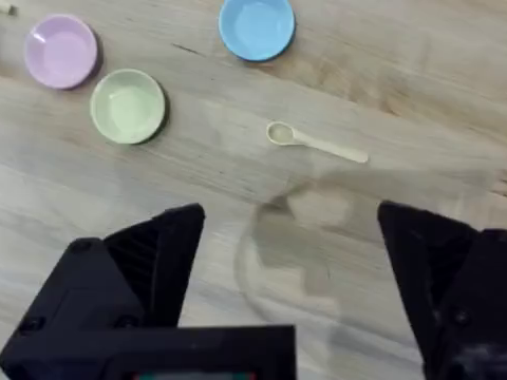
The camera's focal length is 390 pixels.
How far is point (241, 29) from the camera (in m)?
0.409
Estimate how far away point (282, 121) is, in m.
0.411
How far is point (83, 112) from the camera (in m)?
0.420
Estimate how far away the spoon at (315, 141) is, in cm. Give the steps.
Actual size ≈ 11.0 cm
Edge pixels: (267, 130), (368, 155)
Apparent size = √((368 - 267)² + (155 - 130)²) = 104 px
Distance = focal length × actual size / apparent size = 390 × 11.0 / 104 = 41.2 cm
